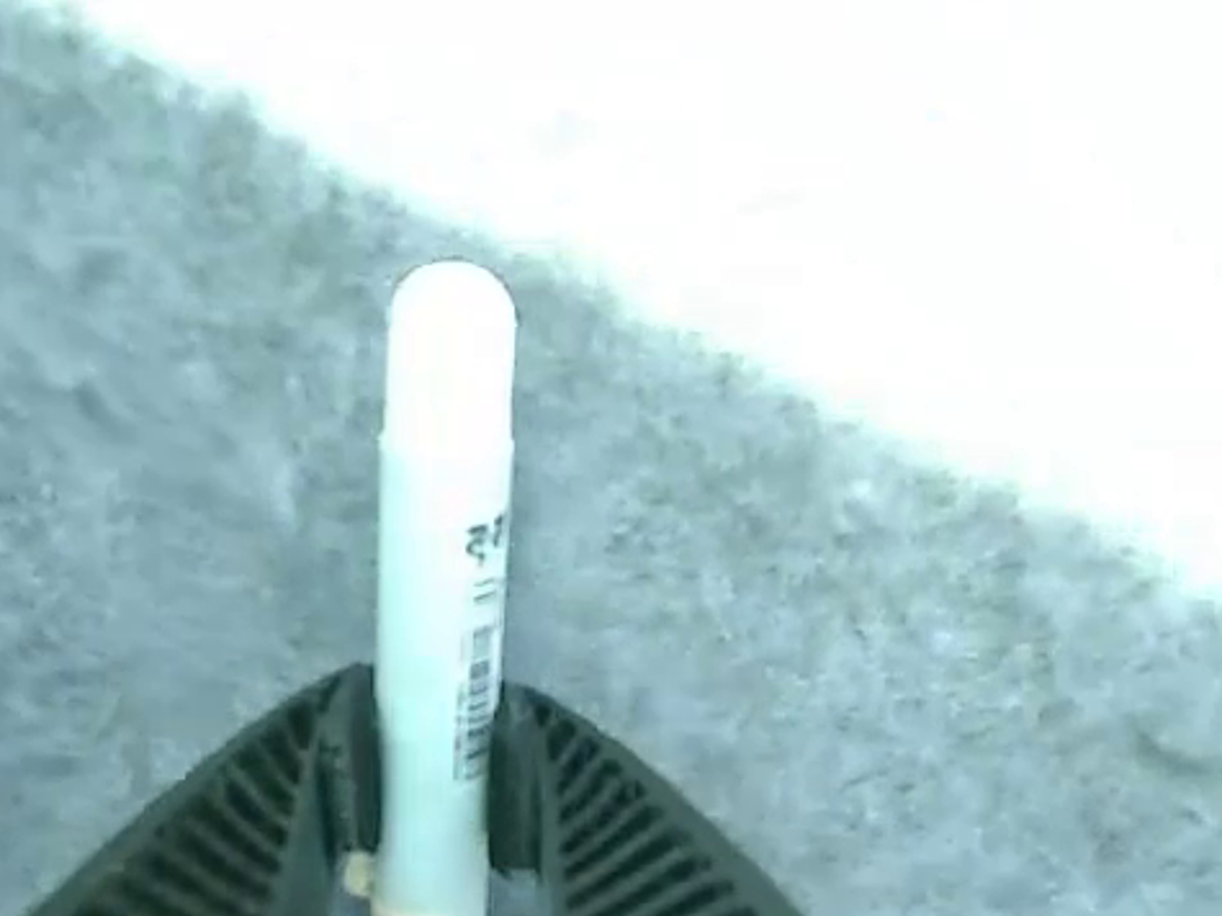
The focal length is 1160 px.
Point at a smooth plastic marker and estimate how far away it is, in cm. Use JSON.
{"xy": [448, 420], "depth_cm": 11.0}
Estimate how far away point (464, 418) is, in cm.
11.0
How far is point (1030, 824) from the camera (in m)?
0.15
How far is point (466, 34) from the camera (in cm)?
12.9
